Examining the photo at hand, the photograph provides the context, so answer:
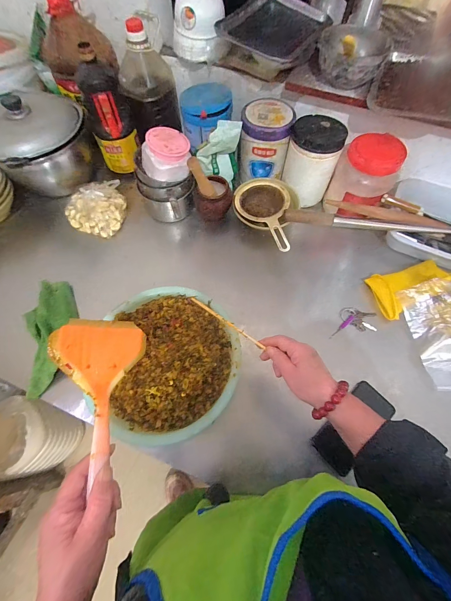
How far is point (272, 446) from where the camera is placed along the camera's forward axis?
50.9cm

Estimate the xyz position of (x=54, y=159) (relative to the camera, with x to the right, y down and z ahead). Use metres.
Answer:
(-0.449, -0.371, 0.705)

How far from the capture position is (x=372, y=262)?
2.248 ft

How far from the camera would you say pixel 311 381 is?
1.156ft

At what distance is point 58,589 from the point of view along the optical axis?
0.757 ft

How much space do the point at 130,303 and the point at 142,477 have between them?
0.951 meters

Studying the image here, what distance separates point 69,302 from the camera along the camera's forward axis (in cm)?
62.0

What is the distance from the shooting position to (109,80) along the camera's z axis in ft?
1.918

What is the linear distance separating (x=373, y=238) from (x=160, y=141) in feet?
1.935

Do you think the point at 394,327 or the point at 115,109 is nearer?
the point at 394,327

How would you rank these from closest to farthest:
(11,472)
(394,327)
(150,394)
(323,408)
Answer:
(323,408) < (150,394) < (394,327) < (11,472)

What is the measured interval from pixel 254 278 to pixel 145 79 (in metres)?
0.565

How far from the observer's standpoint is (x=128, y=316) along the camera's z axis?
0.521m

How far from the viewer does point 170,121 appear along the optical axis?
2.519 feet

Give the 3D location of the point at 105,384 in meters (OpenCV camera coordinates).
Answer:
(-0.147, 0.104, 0.329)

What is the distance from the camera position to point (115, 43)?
72.8 centimetres

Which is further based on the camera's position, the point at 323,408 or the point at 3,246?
the point at 3,246

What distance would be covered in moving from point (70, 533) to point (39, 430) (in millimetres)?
941

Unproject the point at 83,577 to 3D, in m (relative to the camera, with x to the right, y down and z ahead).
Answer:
(-0.127, 0.248, 0.240)

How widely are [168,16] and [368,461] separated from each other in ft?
3.487

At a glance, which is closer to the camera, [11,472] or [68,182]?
[68,182]

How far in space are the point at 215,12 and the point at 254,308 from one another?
27.59 inches

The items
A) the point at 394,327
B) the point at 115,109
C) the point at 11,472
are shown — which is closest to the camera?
the point at 394,327
